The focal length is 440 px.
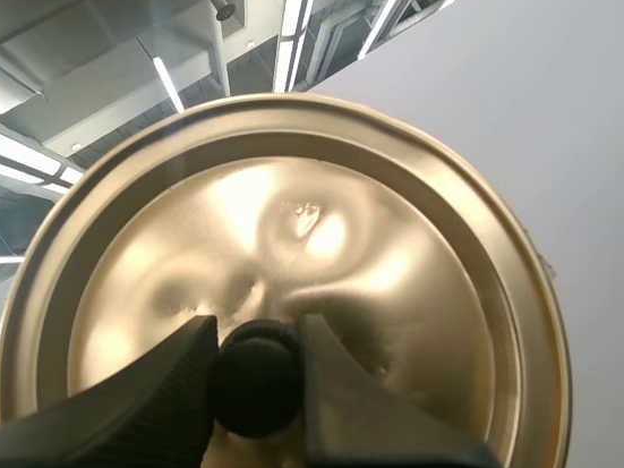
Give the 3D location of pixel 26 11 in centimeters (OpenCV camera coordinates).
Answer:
(-127.1, -98.9, 189.5)

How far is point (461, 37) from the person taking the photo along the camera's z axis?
0.393m

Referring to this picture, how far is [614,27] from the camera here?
40.9 cm

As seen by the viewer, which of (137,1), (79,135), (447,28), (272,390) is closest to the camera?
(272,390)

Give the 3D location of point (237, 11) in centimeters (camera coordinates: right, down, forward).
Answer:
(-45.3, -134.6, 260.9)

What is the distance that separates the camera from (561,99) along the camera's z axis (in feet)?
1.317

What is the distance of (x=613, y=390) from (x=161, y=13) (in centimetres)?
253.3

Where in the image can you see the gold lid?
[309, 238]

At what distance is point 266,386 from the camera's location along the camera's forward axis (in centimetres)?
11.6

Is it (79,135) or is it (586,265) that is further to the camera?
(79,135)

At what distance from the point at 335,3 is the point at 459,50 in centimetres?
312.1

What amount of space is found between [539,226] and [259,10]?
9.143 feet

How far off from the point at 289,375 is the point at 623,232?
0.422 meters

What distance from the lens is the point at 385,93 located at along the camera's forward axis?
380 mm

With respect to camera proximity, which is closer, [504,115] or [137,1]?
[504,115]

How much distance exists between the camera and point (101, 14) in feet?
6.872

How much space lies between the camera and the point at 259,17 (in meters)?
2.789

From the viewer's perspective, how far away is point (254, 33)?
2884 mm
